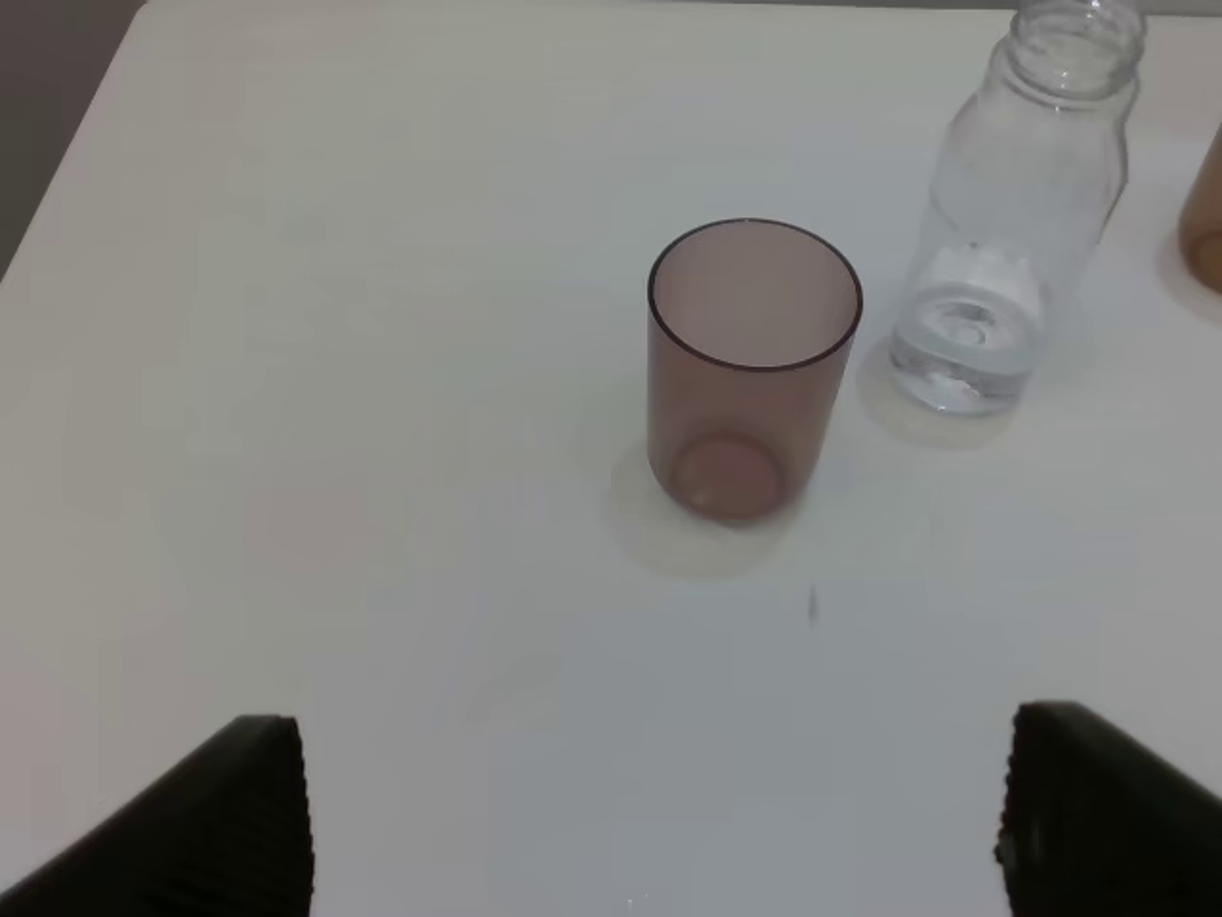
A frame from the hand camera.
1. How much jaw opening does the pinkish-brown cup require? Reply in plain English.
I'd estimate 6.1 cm.
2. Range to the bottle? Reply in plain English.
39.1 cm, roughly.
